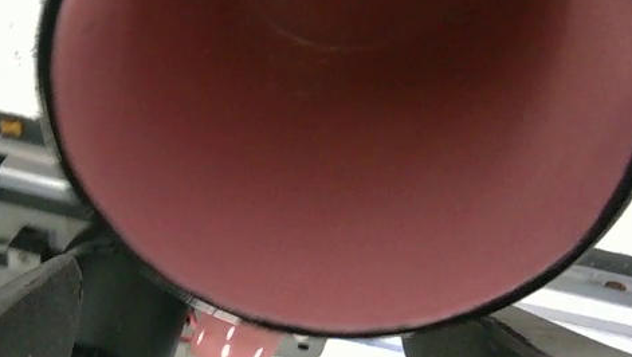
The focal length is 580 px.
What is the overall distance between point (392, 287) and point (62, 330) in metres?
0.08

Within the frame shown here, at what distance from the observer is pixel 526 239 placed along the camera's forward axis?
0.321 feet

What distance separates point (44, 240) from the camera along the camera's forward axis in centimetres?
26.4

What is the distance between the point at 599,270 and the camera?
277 millimetres

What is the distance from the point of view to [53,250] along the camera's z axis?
0.873ft

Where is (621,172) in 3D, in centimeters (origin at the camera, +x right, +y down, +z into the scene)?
(4.2, -0.1, 8.6)

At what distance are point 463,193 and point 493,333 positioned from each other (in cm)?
2.9

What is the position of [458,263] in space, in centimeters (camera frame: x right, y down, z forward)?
(2.4, 1.5, 10.2)

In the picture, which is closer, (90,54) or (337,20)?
(90,54)

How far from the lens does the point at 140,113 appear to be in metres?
0.10

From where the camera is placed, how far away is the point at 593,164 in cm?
9.2

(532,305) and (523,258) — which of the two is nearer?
(523,258)

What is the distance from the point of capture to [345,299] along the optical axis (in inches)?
4.06

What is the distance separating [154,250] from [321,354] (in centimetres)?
23.1

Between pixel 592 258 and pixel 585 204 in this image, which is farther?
pixel 592 258

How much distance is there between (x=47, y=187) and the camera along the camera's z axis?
9.99 inches
